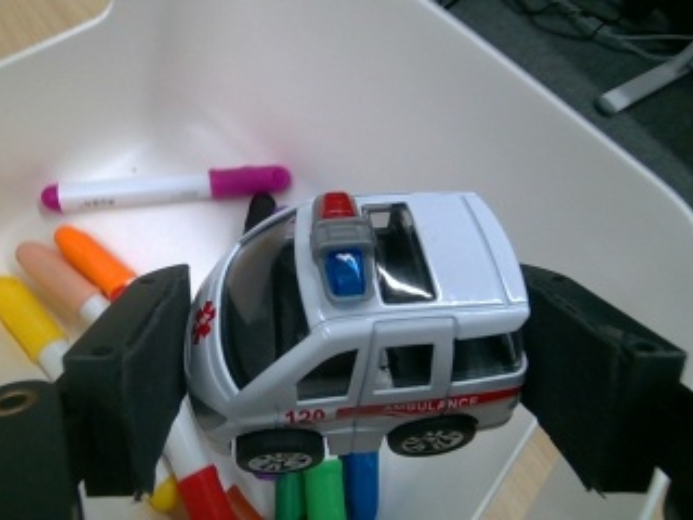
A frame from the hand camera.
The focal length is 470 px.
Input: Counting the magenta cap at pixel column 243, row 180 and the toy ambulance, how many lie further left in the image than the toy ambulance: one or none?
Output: one
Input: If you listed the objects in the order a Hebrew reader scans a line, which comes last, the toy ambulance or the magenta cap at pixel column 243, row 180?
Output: the magenta cap
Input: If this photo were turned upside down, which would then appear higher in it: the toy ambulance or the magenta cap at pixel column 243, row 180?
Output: the toy ambulance
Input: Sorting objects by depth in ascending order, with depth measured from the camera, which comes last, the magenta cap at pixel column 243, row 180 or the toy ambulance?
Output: the magenta cap
